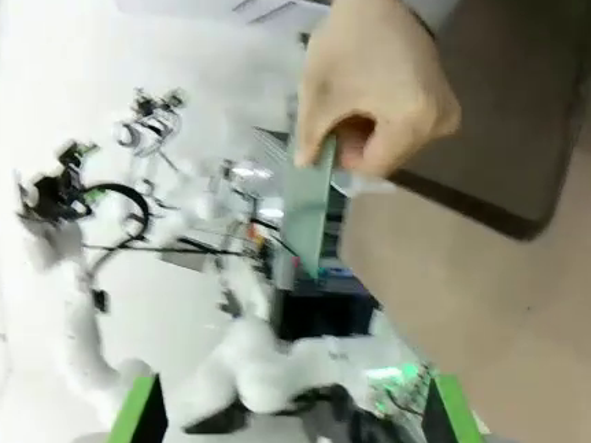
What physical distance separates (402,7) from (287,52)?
132.62 inches

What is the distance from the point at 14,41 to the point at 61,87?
1.566ft

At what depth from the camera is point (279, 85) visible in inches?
136.91

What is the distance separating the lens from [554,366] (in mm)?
511

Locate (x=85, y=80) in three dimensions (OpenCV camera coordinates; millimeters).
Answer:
(-1410, -970, 3020)

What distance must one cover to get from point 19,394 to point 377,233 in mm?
3462

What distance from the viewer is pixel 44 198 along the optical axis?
2.720ft

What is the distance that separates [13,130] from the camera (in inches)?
115.97

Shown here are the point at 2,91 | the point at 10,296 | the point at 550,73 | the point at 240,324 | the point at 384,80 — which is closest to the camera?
the point at 384,80

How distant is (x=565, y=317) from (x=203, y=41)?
10.390 ft

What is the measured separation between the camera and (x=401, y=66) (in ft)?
0.80

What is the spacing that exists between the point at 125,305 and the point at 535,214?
3.47m

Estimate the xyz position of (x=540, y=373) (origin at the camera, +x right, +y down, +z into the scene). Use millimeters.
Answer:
(304, 184, 532)

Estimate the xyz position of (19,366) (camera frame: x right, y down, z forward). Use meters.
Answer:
(-2.275, 1.175, 3.472)

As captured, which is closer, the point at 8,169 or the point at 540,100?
the point at 540,100

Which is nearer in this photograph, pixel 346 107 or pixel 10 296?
pixel 346 107

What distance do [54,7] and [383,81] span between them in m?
3.34

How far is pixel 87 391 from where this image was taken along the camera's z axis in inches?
38.88

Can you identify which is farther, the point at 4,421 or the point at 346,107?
the point at 4,421

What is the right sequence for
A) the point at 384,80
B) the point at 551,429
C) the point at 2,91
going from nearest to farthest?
the point at 384,80 → the point at 551,429 → the point at 2,91

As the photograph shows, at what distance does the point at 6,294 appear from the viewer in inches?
128.15

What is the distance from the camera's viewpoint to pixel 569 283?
0.51m

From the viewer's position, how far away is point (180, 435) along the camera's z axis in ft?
10.86
